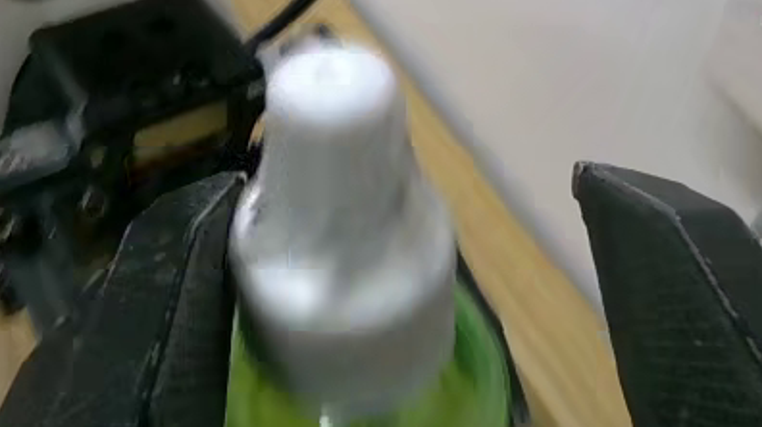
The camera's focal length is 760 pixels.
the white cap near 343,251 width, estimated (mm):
25
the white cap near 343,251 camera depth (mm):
80
